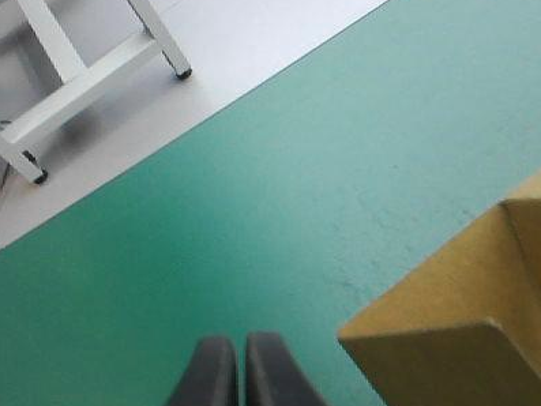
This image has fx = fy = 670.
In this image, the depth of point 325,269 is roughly 50 centimeters.
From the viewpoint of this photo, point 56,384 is 52 centimeters away.
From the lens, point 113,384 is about 50 centimeters away.
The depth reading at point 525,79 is 55 centimeters.
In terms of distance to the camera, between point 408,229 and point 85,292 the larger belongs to point 85,292.
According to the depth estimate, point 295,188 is 56 centimeters from the camera.
